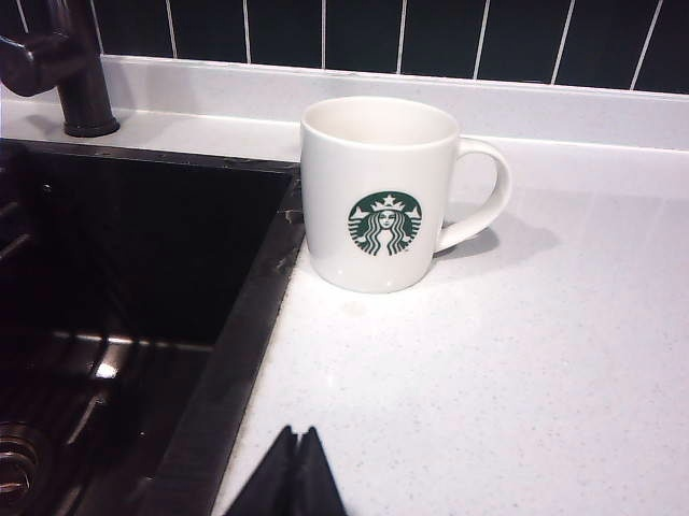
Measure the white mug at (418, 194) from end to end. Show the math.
Physical size ≈ 12.4 cm
Edge pixels: (303, 194), (509, 194)
Size in the image = 509 - 303 = 206 px
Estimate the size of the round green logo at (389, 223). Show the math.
Physical size ≈ 3.8 cm
Edge pixels: (349, 223), (420, 223)
Size in the image = 420 - 349 = 71 px
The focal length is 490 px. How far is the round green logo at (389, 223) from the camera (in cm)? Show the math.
Depth = focal length · physical size / size in the image = 490 · 3.8 / 71 = 26.2 cm
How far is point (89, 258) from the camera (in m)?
0.470
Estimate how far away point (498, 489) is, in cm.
18.9
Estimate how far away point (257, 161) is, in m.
0.429
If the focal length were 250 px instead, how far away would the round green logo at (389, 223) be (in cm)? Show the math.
Depth = focal length · physical size / size in the image = 250 · 3.8 / 71 = 13.4 cm
